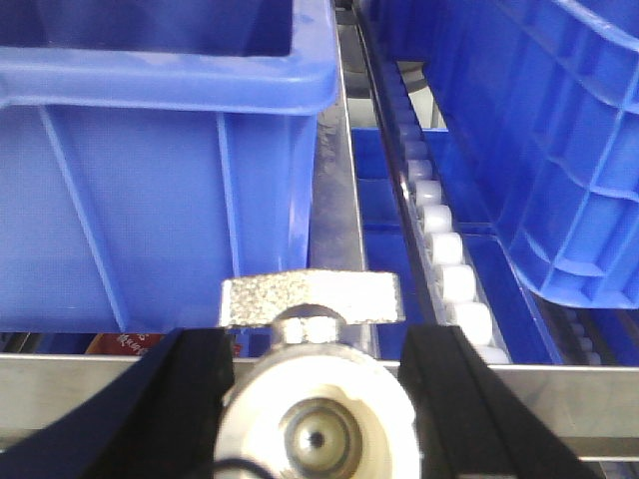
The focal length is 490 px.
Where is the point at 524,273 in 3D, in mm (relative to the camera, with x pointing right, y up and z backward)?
(150, -38, -343)

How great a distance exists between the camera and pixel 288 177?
21.9cm

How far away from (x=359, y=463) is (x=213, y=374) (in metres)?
0.03

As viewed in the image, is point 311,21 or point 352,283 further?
point 311,21

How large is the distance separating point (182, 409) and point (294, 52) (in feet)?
0.46

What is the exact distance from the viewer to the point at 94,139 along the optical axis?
0.20 meters

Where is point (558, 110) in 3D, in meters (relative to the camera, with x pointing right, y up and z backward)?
(0.147, 0.064, -0.290)

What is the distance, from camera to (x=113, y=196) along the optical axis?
0.23 meters

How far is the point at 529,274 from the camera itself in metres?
0.34

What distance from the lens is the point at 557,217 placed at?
0.30 metres

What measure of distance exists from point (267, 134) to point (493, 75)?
26.3 cm

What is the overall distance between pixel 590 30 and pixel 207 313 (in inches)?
9.93

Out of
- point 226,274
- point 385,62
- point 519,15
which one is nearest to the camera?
point 226,274

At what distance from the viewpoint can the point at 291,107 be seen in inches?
6.98

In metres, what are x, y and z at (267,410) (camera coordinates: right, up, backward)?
(-0.007, -0.034, -0.088)

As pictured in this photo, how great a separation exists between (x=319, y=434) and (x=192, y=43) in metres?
0.58

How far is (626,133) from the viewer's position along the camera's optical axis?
24.4 cm

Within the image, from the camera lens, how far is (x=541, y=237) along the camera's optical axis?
12.59 inches

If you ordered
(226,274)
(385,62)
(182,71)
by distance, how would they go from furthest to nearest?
(385,62), (226,274), (182,71)

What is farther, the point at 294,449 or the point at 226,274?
the point at 226,274

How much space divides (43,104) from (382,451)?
162 mm

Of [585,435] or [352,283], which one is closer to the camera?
[352,283]

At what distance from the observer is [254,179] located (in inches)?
8.65
